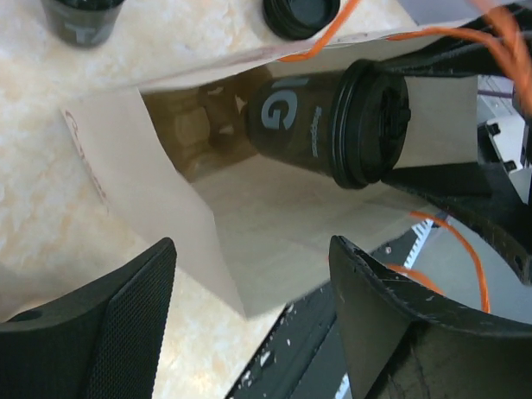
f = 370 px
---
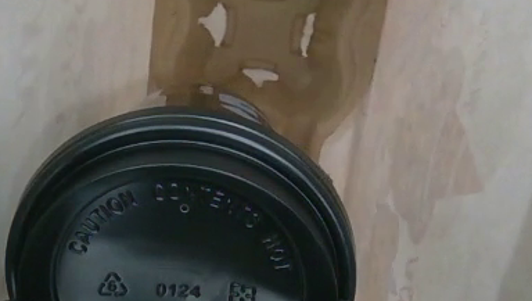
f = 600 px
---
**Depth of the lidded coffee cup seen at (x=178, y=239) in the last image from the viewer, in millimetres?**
131 mm.

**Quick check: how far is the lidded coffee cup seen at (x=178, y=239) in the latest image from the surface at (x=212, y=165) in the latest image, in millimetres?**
18 mm.

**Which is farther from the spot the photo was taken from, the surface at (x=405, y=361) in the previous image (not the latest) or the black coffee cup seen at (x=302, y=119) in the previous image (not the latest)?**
The black coffee cup seen at (x=302, y=119) in the previous image (not the latest).

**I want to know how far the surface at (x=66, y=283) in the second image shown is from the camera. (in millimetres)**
131 mm.

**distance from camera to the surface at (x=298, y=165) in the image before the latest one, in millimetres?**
274 mm.

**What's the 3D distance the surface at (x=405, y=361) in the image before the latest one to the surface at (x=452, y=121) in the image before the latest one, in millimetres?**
226 mm.

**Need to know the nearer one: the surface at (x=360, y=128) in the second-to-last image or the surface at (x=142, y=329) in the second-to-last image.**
The surface at (x=142, y=329) in the second-to-last image.

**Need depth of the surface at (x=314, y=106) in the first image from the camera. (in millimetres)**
242 mm.

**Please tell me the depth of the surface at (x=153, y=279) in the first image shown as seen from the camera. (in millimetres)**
114 mm.

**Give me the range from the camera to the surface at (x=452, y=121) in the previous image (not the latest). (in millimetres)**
260 mm.

